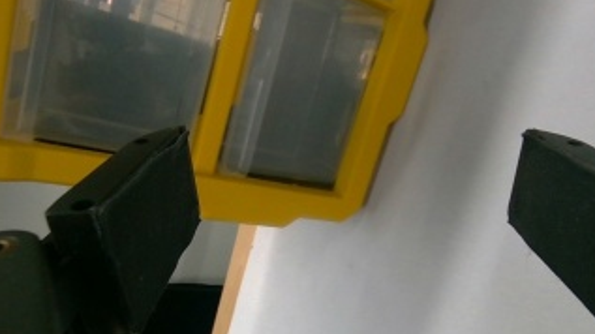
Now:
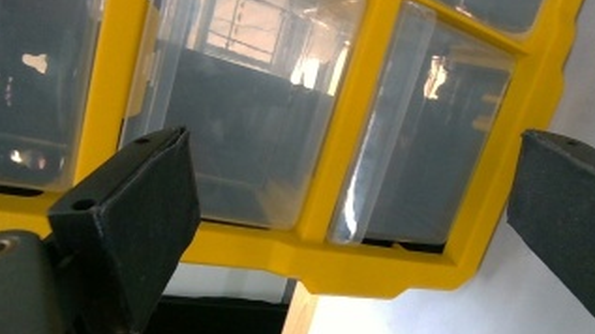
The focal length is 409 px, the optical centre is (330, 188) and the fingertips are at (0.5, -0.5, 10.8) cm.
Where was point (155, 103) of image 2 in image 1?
[38, 37]
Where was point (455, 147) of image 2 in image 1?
[335, 94]
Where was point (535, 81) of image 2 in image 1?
[399, 32]
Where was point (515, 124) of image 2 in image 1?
[384, 72]
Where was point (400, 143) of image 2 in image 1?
[277, 88]
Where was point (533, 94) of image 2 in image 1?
[398, 44]
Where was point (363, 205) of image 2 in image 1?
[248, 141]
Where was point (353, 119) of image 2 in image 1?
[232, 64]
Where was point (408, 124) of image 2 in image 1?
[284, 72]
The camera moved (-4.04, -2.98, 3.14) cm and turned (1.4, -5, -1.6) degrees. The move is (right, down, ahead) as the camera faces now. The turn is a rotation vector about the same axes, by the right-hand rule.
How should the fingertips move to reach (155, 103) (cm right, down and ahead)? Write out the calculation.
Match in image 1: (38, 37)
Lens distortion: small
With the camera's turn undone = (38, 37) rotated by (-1.4, 5, 1.6) degrees = (95, 49)
Parallax in x = 95 − 155 = -60 px
Pixels from centre = 95 − 330 = -235 px
Depth = (focal length × move right − pixels from centre × move ahead) / parallax = (409 × (-4.04) − (-235) × 3.14) / (-60) = (-1652.36 − (-737.9)) / (-60) = -914.46 / (-60) = 15.2 cm
Right of the camera = (x − centre x) × depth / focal length = (155 − 330) × 15.2 / 409 = -6.5 cm
Down from the camera = (y − centre y) × depth / focal length = (103 − 188) × 15.2 / 409 = -3.2 cm
Offset = (right, down, depth) − fingertips = (-6.5, -3.2, 15.2) − (0.5, -0.5, 10.8) = (-7.0, -2.7, 4.4) cm
Between the fingers? no
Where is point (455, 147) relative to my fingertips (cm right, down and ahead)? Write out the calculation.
Match in image 1: (335, 94)
Lens distortion: small
With the camera's turn undone = (335, 94) rotated by (-1.4, 5, 1.6) degrees = (373, 105)
Parallax in x = 373 − 455 = -82 px
Pixels from centre = 373 − 330 = 43 px
Depth = (focal length × move right − pixels from centre × move ahead) / parallax = (409 × (-4.04) − 43 × 3.14) / (-82) = (-1652.36 − 135.02) / (-82) = -1787.38 / (-82) = 21.8 cm
Right of the camera = (x − centre x) × depth / focal length = (455 − 330) × 21.8 / 409 = 6.7 cm
Down from the camera = (y − centre y) × depth / focal length = (147 − 188) × 21.8 / 409 = -2.2 cm
Offset = (right, down, depth) − fingertips = (6.7, -2.2, 21.8) − (0.5, -0.5, 10.8) = (6.2, -1.7, 11.0) cm
Between the fingers? no
